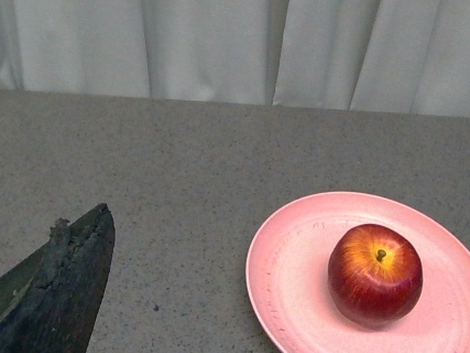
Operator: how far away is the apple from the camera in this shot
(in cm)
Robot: 34.5cm
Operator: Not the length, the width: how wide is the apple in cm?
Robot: 7.5cm
